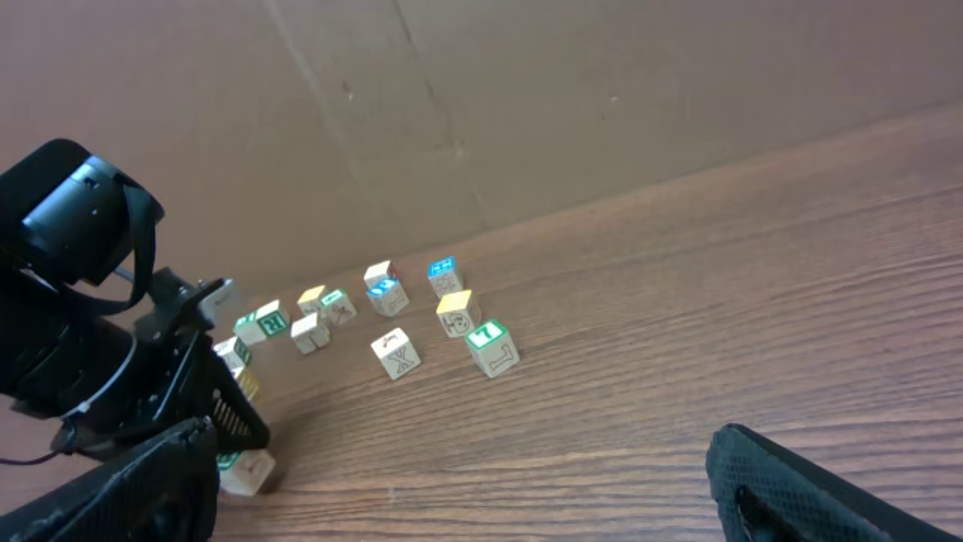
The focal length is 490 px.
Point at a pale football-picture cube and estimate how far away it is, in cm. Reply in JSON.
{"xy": [393, 347], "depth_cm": 43.2}
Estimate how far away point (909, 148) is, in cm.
44.6
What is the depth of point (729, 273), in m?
0.39
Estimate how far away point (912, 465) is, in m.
0.23
